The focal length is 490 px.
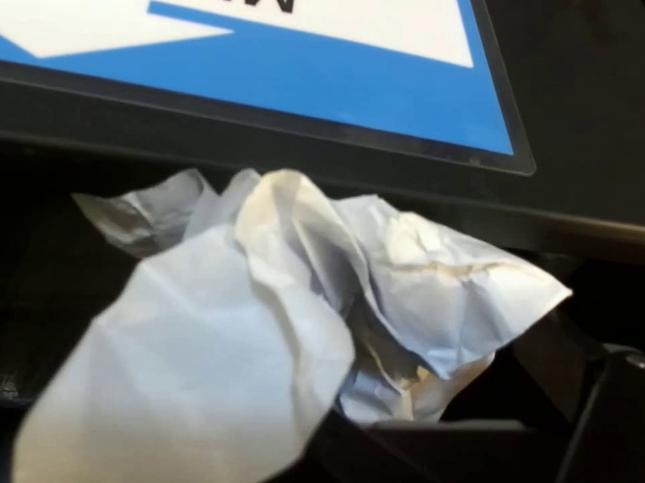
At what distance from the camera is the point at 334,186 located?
132 mm

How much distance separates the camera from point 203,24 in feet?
0.483

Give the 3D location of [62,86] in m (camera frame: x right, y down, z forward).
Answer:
(-0.066, -0.040, 0.123)

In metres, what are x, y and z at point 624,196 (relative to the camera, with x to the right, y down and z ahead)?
(0.094, -0.014, 0.159)

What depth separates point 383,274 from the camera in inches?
4.62

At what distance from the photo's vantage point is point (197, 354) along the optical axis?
0.288 feet

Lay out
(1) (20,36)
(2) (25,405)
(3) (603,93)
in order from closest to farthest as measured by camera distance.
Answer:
(1) (20,36)
(3) (603,93)
(2) (25,405)

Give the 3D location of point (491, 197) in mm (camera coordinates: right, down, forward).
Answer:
(48, -13, 144)

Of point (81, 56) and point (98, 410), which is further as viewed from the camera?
point (81, 56)

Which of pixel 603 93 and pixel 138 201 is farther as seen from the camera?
pixel 603 93

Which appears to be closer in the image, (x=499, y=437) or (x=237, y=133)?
(x=499, y=437)

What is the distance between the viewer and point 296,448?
8.2 centimetres

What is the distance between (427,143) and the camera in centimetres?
14.8

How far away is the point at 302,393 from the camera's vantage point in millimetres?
88

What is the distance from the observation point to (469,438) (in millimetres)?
94

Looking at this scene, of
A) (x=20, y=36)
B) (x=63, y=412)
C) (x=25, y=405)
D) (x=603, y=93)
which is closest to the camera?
(x=63, y=412)

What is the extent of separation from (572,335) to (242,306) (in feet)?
0.305

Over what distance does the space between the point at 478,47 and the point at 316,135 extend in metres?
0.081

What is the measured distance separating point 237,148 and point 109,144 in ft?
0.104

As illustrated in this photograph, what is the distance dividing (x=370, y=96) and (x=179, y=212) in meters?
0.067

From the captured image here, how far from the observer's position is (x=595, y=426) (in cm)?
8.9

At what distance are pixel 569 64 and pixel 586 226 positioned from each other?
2.93 inches
